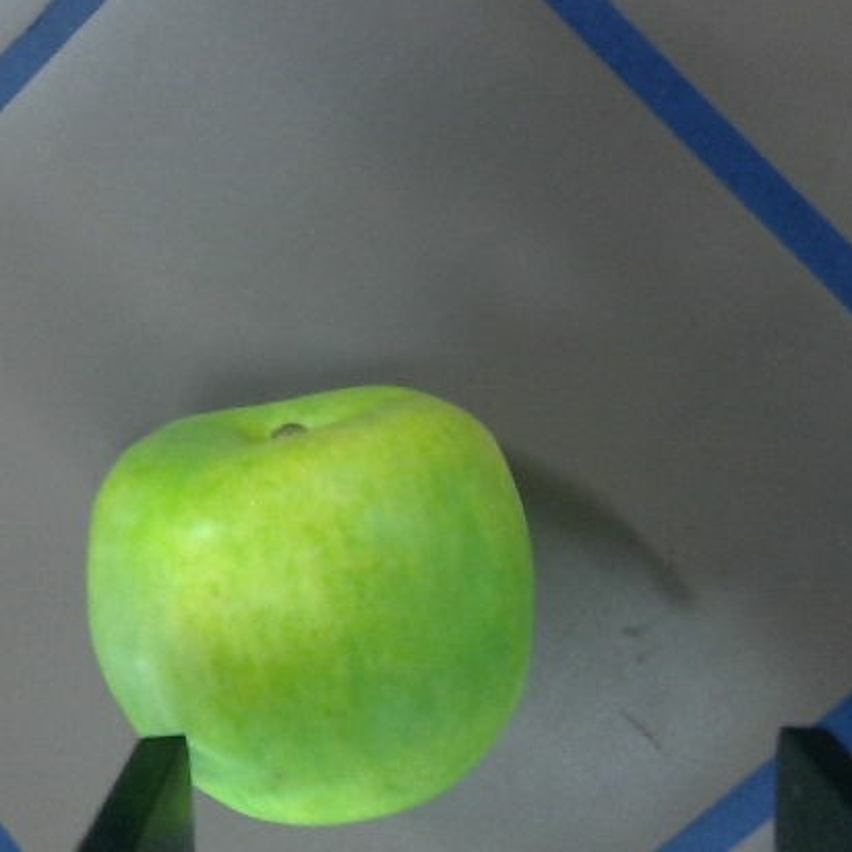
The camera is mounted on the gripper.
Before approaching the yellow-green apple, the arm must first move 3 centimeters left and 3 centimeters up.
